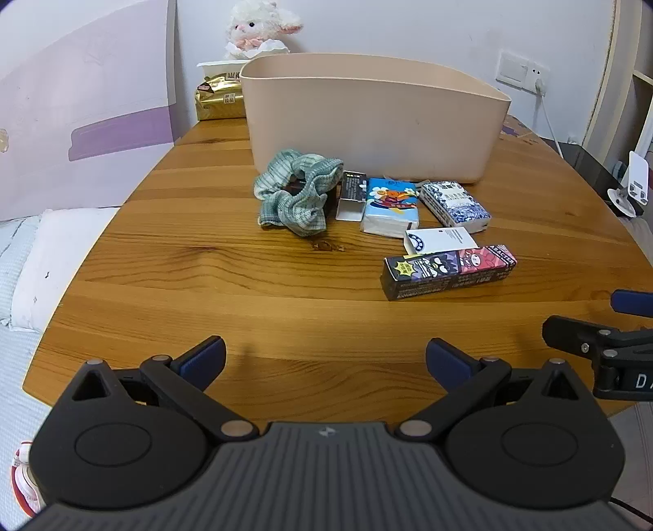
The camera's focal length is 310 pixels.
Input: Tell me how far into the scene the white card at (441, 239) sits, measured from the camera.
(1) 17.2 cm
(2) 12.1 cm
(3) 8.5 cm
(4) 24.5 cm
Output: (4) 24.5 cm
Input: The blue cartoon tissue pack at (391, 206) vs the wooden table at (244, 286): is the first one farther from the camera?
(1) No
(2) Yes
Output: (2) Yes
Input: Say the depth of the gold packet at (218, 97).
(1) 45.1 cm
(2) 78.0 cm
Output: (1) 45.1 cm
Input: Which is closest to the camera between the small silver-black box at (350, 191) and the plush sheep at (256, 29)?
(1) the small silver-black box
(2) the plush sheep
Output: (1) the small silver-black box
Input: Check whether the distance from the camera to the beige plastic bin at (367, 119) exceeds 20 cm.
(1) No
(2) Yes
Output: (2) Yes
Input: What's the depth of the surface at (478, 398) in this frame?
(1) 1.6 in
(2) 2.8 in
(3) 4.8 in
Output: (2) 2.8 in
